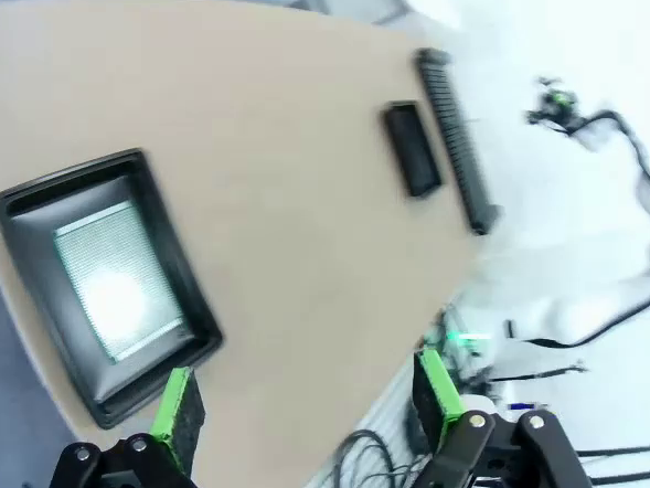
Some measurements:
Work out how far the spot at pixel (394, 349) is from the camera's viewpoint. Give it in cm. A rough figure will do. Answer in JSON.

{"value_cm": 60}

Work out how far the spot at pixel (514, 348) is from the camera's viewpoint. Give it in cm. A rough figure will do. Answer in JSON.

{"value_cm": 210}

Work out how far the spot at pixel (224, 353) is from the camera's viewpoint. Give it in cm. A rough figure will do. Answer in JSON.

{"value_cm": 37}

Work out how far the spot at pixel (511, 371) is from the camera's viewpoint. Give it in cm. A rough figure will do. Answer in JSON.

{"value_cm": 215}

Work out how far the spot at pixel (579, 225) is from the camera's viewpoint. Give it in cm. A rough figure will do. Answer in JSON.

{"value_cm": 178}

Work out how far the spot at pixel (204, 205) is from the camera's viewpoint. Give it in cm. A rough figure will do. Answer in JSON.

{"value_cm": 39}

